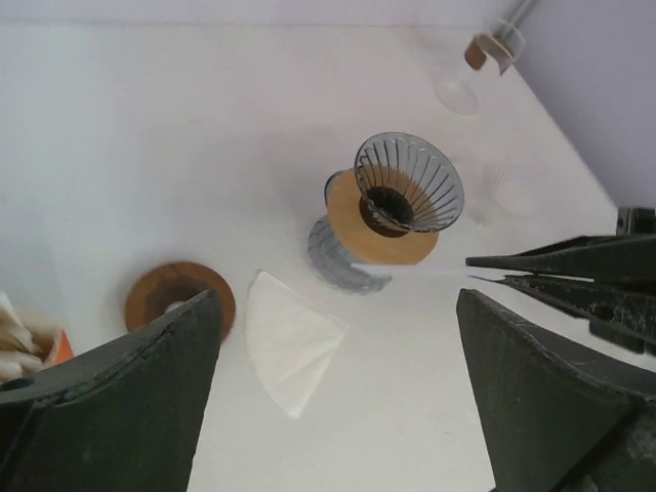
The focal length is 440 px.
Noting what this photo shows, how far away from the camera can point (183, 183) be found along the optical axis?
1.690 feet

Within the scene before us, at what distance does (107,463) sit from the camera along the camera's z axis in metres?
0.08

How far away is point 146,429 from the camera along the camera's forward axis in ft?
0.30

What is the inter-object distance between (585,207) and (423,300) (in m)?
0.39

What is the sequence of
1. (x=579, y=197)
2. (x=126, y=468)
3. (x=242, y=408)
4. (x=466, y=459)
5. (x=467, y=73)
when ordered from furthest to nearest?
(x=467, y=73), (x=579, y=197), (x=466, y=459), (x=242, y=408), (x=126, y=468)

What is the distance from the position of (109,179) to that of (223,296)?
19.1cm

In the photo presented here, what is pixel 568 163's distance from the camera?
771 millimetres

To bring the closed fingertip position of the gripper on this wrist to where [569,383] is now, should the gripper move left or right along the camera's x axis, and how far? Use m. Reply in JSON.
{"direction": "right", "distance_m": 0.038}

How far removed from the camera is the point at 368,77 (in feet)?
2.33

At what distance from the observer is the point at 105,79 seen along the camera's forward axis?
21.67 inches

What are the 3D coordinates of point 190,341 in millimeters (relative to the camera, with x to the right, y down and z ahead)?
(-37, 26, 119)

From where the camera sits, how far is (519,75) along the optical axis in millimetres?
856

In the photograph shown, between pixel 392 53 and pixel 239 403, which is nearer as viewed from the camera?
pixel 239 403

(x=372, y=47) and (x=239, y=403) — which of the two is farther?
(x=372, y=47)

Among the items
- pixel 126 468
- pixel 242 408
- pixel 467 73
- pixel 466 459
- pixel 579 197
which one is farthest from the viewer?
pixel 467 73

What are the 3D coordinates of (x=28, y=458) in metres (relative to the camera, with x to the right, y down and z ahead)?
(-0.040, 0.029, 0.060)

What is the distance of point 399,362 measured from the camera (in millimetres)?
490

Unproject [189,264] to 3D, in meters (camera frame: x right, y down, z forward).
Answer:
(-0.138, 0.019, 0.444)

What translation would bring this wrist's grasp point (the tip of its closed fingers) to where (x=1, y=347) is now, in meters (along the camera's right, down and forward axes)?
(-0.210, 0.046, 0.134)

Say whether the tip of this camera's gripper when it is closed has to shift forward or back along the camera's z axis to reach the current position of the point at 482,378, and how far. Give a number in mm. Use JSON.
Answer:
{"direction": "back", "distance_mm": 26}

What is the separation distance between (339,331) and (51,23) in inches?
20.66

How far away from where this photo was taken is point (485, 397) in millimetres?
120

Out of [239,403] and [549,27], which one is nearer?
[239,403]

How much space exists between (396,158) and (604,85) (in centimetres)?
58.4

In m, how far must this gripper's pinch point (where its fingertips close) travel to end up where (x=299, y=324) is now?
0.34

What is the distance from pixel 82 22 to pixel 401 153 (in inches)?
18.04

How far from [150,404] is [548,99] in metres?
0.97
